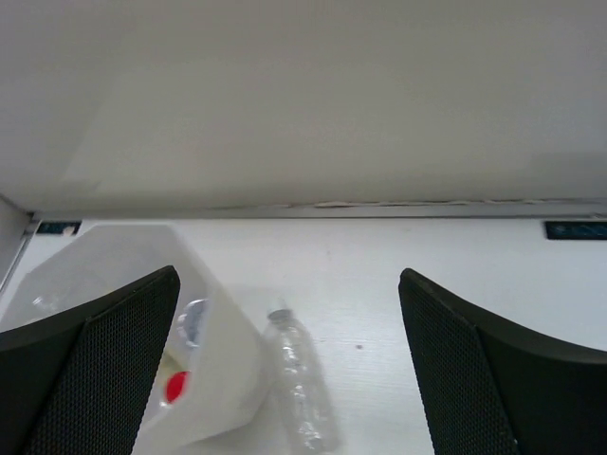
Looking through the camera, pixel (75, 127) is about 55.9 cm away.
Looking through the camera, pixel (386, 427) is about 48.5 cm away.
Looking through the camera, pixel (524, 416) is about 6.5 cm away.
